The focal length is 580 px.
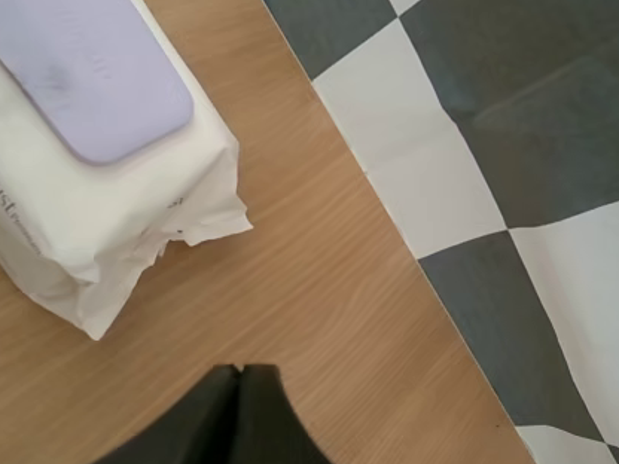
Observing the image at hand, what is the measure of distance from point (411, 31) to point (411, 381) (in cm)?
23.4

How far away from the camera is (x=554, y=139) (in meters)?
0.307

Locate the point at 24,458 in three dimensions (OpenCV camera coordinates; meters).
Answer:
(-0.127, 0.101, 0.256)

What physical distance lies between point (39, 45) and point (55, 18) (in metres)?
0.018

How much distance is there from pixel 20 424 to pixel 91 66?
16.3 cm

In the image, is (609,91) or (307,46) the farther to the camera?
(307,46)

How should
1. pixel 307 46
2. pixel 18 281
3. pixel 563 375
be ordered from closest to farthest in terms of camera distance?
pixel 18 281 → pixel 563 375 → pixel 307 46

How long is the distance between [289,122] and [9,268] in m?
0.208

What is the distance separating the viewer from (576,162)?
301 millimetres

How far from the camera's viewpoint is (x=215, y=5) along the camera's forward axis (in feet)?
1.278

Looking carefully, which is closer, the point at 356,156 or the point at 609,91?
the point at 609,91

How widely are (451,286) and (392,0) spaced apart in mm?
205

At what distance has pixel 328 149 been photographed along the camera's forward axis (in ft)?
1.359

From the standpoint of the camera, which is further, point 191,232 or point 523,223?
point 523,223

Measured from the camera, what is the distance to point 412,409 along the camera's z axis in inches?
15.58

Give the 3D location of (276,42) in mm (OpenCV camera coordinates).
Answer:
(-24, -136, 413)

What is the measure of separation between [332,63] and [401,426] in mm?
254

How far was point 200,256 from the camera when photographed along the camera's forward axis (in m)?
0.333

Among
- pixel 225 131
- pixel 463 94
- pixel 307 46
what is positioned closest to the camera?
pixel 225 131

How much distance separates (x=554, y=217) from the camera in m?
0.331

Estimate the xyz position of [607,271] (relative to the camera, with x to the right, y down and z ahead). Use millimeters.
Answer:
(166, 22, 319)

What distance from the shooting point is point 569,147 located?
0.301 metres

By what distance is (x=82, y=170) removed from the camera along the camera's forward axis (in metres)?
0.233
